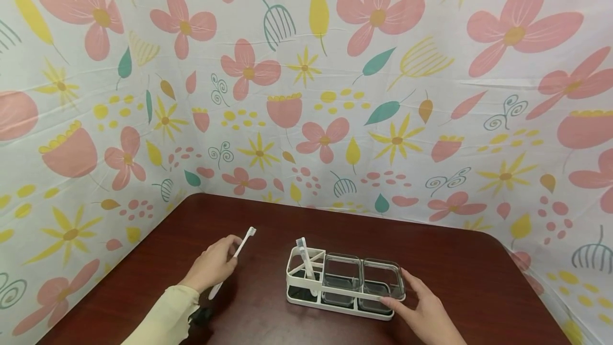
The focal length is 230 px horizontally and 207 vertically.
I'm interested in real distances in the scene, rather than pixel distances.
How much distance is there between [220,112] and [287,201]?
37.6 cm

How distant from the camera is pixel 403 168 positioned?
1.921 ft

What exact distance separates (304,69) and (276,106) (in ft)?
0.367

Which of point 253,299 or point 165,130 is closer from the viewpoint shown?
point 253,299

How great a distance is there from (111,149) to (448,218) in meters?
0.892

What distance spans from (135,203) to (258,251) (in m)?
0.337

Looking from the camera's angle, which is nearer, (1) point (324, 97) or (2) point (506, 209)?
(1) point (324, 97)

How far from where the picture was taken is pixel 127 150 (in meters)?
0.514

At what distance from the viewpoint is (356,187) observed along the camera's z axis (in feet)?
2.211

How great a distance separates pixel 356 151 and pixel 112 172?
55.7 centimetres

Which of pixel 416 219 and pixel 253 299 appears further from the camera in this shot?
pixel 416 219

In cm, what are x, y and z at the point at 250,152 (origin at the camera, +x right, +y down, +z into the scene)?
(-13.9, -6.5, 66.2)

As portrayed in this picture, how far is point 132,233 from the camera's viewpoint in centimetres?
59.1

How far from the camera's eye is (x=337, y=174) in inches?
25.94

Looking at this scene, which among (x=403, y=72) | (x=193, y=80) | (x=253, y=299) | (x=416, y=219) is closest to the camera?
(x=403, y=72)

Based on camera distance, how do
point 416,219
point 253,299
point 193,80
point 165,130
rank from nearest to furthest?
point 253,299
point 193,80
point 165,130
point 416,219

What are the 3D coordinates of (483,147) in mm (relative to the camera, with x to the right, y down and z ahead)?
(410, -63, 503)

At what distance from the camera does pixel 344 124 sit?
55.7 centimetres

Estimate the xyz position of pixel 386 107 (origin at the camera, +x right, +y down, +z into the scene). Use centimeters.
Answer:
(19.4, -15.8, 49.8)

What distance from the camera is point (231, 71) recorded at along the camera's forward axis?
53.0 cm

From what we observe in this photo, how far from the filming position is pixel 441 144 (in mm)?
509

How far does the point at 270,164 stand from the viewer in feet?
2.226

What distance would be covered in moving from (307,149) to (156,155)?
404 millimetres
